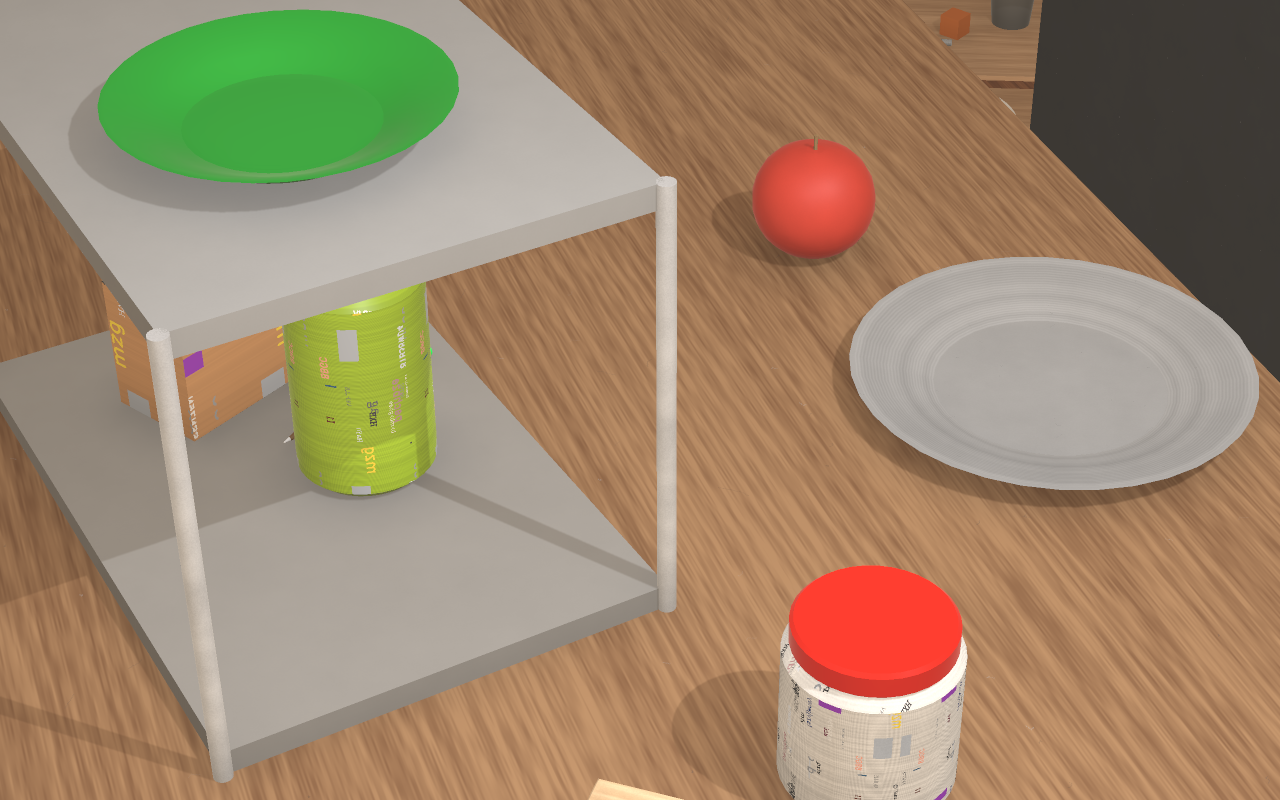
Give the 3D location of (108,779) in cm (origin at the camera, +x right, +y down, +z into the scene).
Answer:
(-26.3, 18.8, 120.5)

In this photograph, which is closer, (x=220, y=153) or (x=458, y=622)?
(x=220, y=153)

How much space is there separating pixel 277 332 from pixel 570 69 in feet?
1.493

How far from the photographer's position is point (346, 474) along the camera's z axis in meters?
1.348

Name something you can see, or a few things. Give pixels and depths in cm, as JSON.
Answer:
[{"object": "jar", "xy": [363, 393], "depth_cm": 131.6}]

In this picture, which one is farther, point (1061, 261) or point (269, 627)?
point (1061, 261)

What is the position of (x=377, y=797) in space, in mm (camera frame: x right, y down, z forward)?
(-129, 195, 1193)

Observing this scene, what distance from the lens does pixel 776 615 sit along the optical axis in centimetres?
130.1

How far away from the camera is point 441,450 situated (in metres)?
1.398

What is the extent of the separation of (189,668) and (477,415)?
25.7 centimetres

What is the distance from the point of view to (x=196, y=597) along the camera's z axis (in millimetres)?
1132

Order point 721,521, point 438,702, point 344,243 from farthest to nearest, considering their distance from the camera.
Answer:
point 721,521, point 438,702, point 344,243

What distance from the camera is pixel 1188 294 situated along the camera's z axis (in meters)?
1.551

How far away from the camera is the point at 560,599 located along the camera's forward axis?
4.235ft

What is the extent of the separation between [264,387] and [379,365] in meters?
0.153

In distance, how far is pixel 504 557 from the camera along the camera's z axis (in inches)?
51.95

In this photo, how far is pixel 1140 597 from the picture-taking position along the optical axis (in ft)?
4.301

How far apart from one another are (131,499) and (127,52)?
257 millimetres
